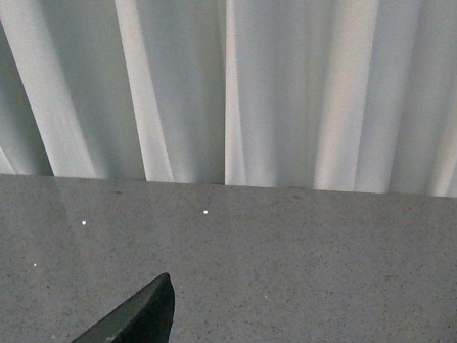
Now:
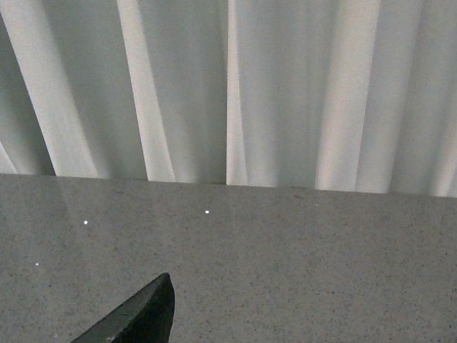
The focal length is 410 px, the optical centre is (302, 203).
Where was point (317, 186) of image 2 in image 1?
[316, 186]
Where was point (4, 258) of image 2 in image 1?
[2, 259]
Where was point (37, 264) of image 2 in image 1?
[35, 265]
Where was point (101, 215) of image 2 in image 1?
[99, 215]
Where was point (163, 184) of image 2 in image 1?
[161, 185]
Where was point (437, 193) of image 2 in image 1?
[435, 192]
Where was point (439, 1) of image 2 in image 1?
[437, 0]
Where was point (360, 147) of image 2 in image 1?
[359, 147]
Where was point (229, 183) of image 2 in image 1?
[228, 184]
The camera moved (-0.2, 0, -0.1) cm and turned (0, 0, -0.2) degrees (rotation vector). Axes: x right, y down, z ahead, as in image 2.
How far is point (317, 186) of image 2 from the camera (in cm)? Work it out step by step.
In image 1: (316, 186)
Lens distortion: small
With the camera's turn undone = (316, 186) rotated by (0, 0, 0.2) degrees = (316, 186)
Shift in x = 316 − 317 = -1 px, too small to triangulate
Estimated depth ≈ 69.1 cm
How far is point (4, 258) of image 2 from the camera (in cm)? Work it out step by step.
In image 1: (2, 259)
Lens distortion: small
With the camera's turn undone = (2, 259) rotated by (0, 0, 0.2) degrees = (2, 258)
Shift in x = 2 − 4 = -2 px, too small to triangulate
Estimated depth ≈ 51.3 cm
